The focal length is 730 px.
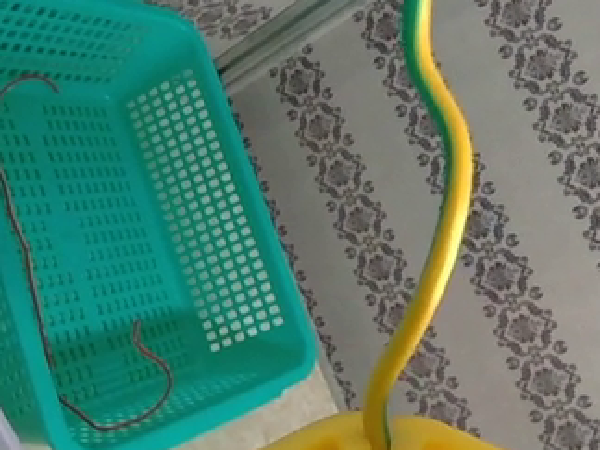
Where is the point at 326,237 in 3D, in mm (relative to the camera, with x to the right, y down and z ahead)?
(34, 15, 875)

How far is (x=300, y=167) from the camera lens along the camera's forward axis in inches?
34.77

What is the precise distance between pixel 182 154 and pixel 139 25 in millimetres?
122

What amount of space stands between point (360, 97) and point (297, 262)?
21.8cm

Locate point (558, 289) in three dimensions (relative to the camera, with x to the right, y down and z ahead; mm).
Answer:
(263, 66, 724)

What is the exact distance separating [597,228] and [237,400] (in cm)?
38.6

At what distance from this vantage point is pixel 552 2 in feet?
2.25

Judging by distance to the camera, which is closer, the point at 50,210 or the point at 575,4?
the point at 50,210

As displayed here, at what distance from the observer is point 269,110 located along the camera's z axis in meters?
0.90

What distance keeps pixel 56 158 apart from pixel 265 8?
299mm

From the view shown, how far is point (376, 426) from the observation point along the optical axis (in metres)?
0.08

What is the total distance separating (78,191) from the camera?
2.133ft

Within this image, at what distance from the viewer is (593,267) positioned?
2.298ft

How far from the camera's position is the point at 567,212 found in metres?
0.71

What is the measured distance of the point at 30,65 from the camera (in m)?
0.62

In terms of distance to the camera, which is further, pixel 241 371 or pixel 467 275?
pixel 467 275

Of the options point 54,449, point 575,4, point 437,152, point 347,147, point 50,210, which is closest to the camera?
point 54,449

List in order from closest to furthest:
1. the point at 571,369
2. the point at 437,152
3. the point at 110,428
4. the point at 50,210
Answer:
the point at 110,428 < the point at 50,210 < the point at 571,369 < the point at 437,152

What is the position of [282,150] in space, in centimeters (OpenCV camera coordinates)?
(-2.0, -9.1, 89.4)

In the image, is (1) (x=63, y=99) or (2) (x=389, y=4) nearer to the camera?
(1) (x=63, y=99)

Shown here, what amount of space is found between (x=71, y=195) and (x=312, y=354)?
24.6cm

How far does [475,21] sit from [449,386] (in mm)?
398

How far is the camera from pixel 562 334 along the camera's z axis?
72.8 cm
